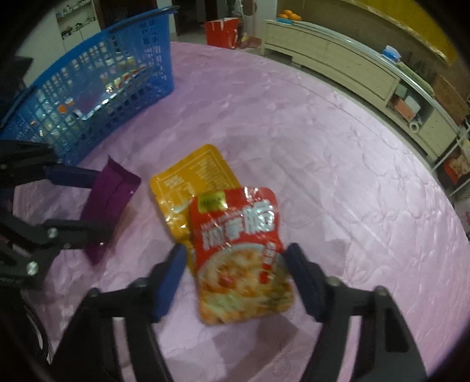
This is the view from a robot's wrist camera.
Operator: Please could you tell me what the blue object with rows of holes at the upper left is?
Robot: A blue plastic basket
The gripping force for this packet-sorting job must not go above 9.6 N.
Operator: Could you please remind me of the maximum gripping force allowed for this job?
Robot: 9.6 N
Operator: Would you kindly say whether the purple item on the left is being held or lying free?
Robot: It is being held by a black gripper.
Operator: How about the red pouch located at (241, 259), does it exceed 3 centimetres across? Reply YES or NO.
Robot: YES
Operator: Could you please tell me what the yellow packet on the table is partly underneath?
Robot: It is partly underneath a red and tan packet with a pale band.
